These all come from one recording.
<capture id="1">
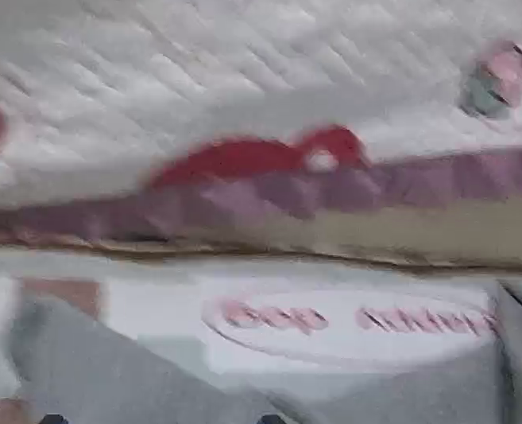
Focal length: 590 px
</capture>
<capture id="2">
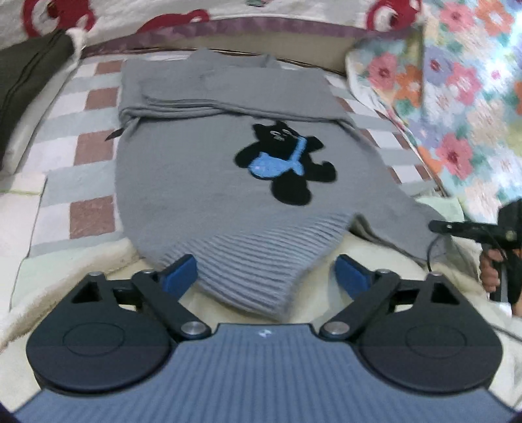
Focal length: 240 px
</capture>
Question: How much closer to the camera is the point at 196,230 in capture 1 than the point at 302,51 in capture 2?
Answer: 15 cm

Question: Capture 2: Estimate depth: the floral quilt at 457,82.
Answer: 58 cm

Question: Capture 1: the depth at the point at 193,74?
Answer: 45 cm

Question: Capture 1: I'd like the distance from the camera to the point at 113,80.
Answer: 44 cm

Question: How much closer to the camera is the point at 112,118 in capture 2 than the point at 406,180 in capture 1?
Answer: 18 cm

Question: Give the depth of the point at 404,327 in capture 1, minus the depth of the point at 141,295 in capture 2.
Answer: 38 cm

